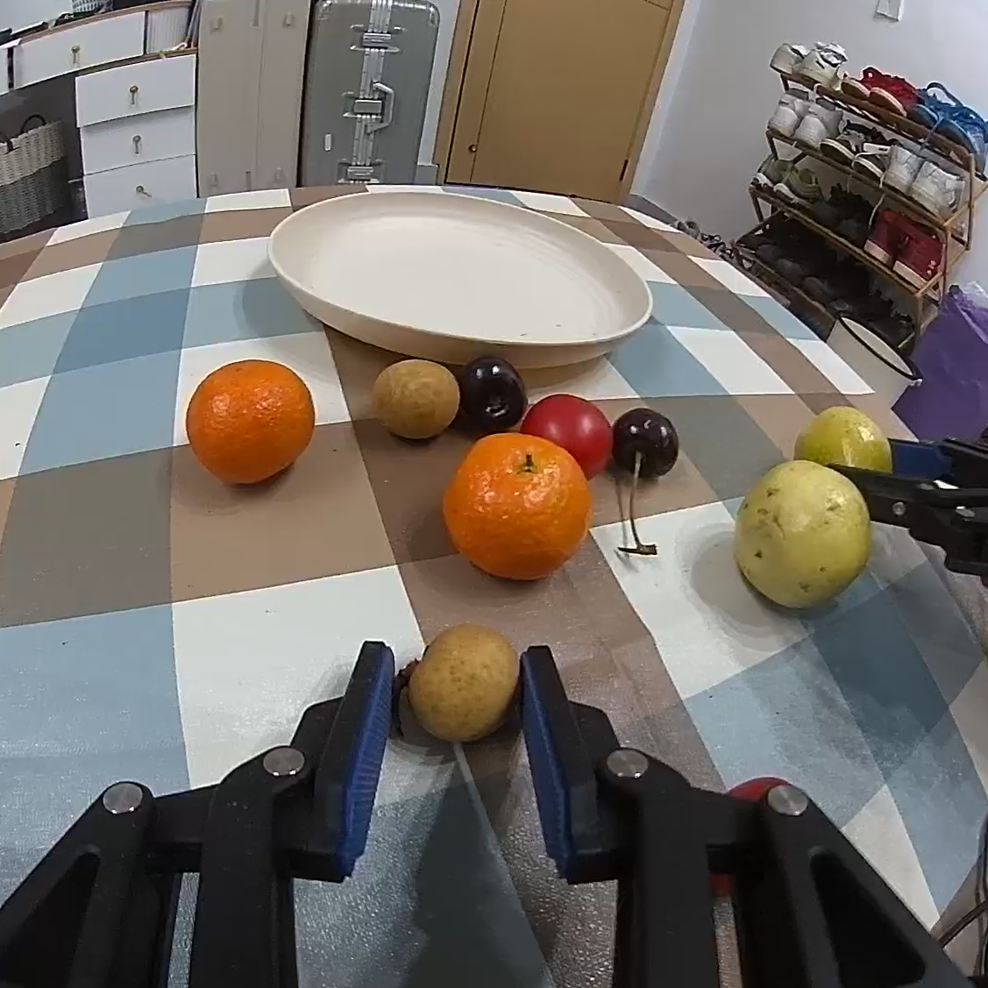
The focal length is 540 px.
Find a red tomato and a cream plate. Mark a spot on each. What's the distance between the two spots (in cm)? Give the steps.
Red tomato: pixel (565, 419), depth ~ 19.6 cm
Cream plate: pixel (443, 276), depth ~ 31.7 cm
Difference in the image plane ~ 12.6 cm
Depth difference = 31.7 - 19.6 = 12.1 cm
Straight-line distance = sqrt(difference in the image plane**2 + depth difference**2) = sqrt(12.6**2 + 12.1**2) = 17.5 cm
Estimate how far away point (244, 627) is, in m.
0.154
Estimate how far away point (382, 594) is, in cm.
17.0
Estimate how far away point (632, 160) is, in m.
2.188
